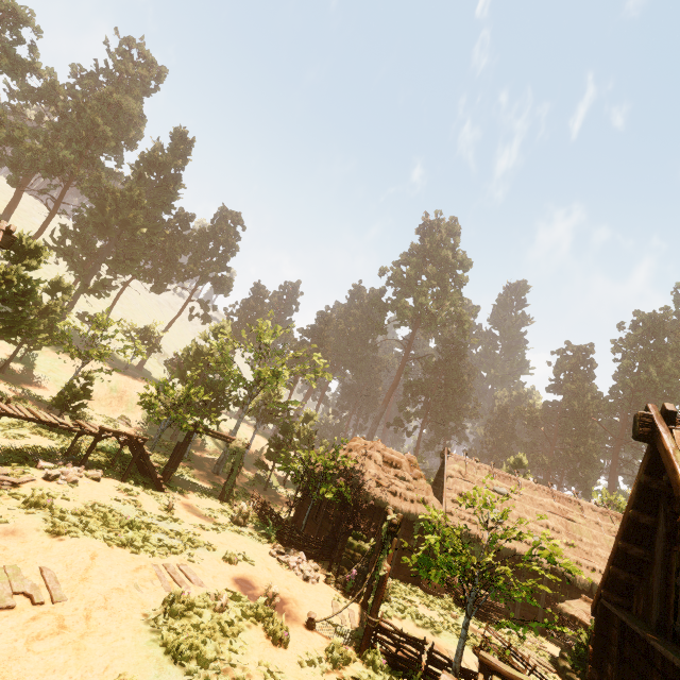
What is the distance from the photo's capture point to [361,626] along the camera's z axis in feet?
37.2

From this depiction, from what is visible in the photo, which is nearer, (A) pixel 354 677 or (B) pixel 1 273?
(A) pixel 354 677

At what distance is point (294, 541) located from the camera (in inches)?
661

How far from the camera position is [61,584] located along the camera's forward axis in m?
7.63

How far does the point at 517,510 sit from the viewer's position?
21.9 m

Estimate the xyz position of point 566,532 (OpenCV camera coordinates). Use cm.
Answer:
(1408, 1197, 2111)

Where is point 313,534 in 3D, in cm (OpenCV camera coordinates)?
(-148, 1112, 1939)

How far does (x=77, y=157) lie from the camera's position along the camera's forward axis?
38.0 meters

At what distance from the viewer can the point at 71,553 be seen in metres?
8.65

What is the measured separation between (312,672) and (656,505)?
29.1 feet

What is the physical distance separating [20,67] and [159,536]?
50083 millimetres

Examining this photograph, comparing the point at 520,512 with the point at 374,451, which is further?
the point at 520,512

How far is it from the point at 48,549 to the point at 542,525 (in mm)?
24578

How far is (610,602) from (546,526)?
14.8m

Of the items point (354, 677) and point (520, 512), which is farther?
point (520, 512)

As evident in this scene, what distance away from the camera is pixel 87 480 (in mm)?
13555

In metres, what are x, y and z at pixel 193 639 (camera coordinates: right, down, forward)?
(-3.07, 6.29, 7.15)

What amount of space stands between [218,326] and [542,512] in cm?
3434

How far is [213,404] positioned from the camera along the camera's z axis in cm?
3016

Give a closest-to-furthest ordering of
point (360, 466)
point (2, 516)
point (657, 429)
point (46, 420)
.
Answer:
point (657, 429) → point (2, 516) → point (46, 420) → point (360, 466)

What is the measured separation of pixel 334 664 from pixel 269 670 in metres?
2.12

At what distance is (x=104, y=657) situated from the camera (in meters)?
6.28

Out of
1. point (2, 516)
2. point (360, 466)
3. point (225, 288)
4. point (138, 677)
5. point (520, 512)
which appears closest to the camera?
point (138, 677)
